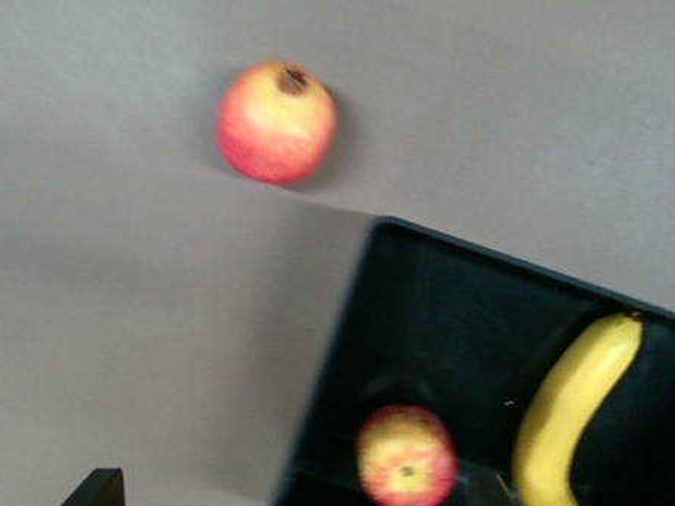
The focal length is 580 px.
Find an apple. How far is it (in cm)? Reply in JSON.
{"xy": [275, 111], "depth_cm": 35.2}
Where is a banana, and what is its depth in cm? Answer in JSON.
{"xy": [575, 388], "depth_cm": 42.0}
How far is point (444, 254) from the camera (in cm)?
44.1
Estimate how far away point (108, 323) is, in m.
0.464
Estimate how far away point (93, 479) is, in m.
0.139
